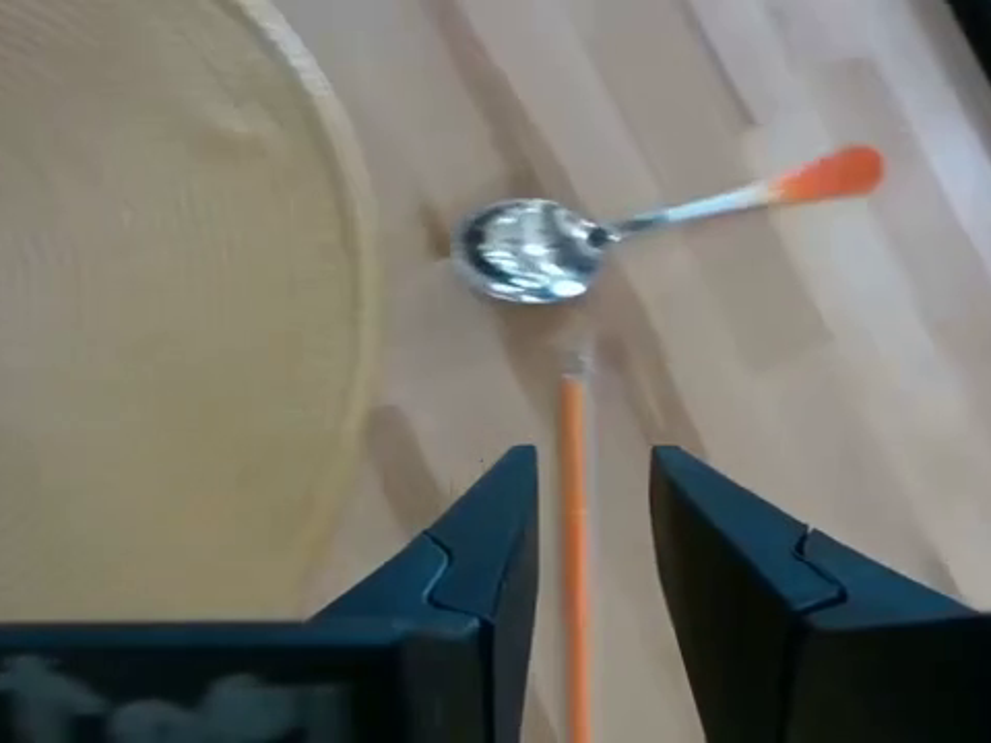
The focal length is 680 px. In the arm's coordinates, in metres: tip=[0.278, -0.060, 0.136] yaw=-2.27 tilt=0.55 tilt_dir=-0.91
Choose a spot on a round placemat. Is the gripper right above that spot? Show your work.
Round placemat: at (133, 298)
Where the gripper would land: (522, 486)
Offset right in the picture ~ -0.139 m
Offset up in the picture ~ 0.065 m
Picture right, in the arm's axes = (cos(yaw), sin(yaw)) = (cos(-2.27), sin(-2.27)) = (-0.644, -0.765)
Picture up, in the arm's axes = (-sin(yaw), cos(yaw)) = (0.765, -0.644)
Move = offset right * picture right + offset up * picture up = -0.139 * (-0.644, -0.765) + 0.065 * (0.765, -0.644) = (0.139, 0.064) m
Target = tip + move = (0.278, -0.060) + (0.139, 0.064) = (0.417, 0.004) m
Distance to move = sqrt(0.139**2 + 0.064**2) = 0.153 m
Lined up (within 0.02 m)? 0.153 >= 0.02, so no
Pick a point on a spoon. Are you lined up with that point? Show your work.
Spoon: at (529, 246)
Where the gripper would land: (522, 486)
Offset right in the picture ~ 0.000 m
Offset up in the picture ~ 0.087 m
Picture right, in the arm's axes = (cos(yaw), sin(yaw)) = (cos(-2.27), sin(-2.27)) = (-0.644, -0.765)
Picture up, in the arm's axes = (-sin(yaw), cos(yaw)) = (0.765, -0.644)
Move = offset right * picture right + offset up * picture up = 0.000 * (-0.644, -0.765) + 0.087 * (0.765, -0.644) = (0.067, -0.056) m
Target = tip + move = (0.278, -0.060) + (0.067, -0.056) = (0.345, -0.116) m
Distance to move = sqrt(0.067**2 + (-0.056)**2) = 0.087 m
Lined up (within 0.02 m)? 0.087 >= 0.02, so no
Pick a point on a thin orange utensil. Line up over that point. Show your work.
Thin orange utensil: at (574, 380)
Where the gripper would land: (522, 486)
Offset right in the picture ~ 0.021 m
Offset up in the picture ~ 0.041 m
Picture right, in the arm's axes = (cos(yaw), sin(yaw)) = (cos(-2.27), sin(-2.27)) = (-0.644, -0.765)
Picture up, in the arm's axes = (-sin(yaw), cos(yaw)) = (0.765, -0.644)
Move = offset right * picture right + offset up * picture up = 0.021 * (-0.644, -0.765) + 0.041 * (0.765, -0.644) = (0.018, -0.042) m
Target = tip + move = (0.278, -0.060) + (0.018, -0.042) = (0.296, -0.102) m
Distance to move = sqrt(0.018**2 + (-0.042)**2) = 0.046 m
Lined up before moving (within 0.02 m)? 0.046 >= 0.02, so no
